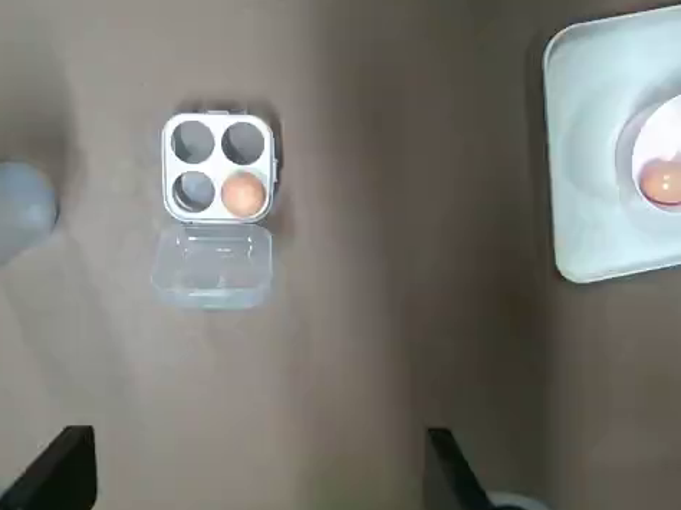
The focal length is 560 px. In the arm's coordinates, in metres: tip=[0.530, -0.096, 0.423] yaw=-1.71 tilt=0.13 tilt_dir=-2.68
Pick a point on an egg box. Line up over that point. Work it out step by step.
Egg box: pixel (216, 168)
Going straight down, the gripper lands at: (260, 213)
Offset right in the picture ≈ -0.040 m
Offset up in the picture ≈ 0.042 m
Picture right, in the arm's axes = (cos(yaw), sin(yaw)) = (cos(-1.71), sin(-1.71)) = (-0.139, -0.990)
Picture up, in the arm's axes = (-sin(yaw), cos(yaw)) = (0.990, -0.139)
Move = offset right * picture right + offset up * picture up = -0.040 * (-0.139, -0.990) + 0.042 * (0.990, -0.139) = (0.047, 0.034) m
Goal = tip + move = (0.530, -0.096) + (0.047, 0.034) = (0.577, -0.062) m
Distance to move = sqrt(0.047^2 + 0.034^2) = 0.058 m
Lined up before the move (within 0.02 m)? 0.058 >= 0.02, so no
